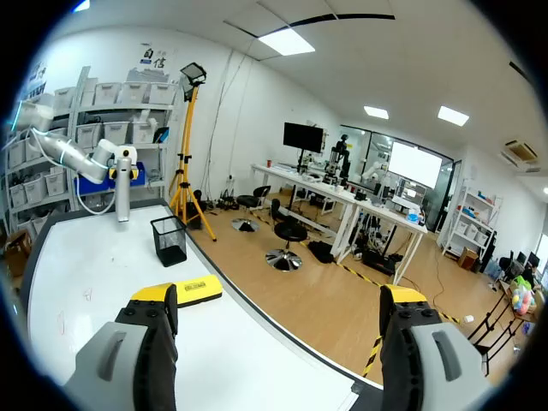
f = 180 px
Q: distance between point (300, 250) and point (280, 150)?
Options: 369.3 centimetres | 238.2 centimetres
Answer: 238.2 centimetres
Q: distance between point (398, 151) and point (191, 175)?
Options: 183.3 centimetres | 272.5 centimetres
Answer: 272.5 centimetres
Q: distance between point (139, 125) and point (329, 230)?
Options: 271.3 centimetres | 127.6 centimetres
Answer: 271.3 centimetres
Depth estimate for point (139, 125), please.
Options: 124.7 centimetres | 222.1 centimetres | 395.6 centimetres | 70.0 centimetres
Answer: 124.7 centimetres
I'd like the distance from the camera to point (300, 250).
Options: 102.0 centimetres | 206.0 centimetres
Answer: 206.0 centimetres
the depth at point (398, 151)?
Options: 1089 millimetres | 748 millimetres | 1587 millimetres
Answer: 1587 millimetres
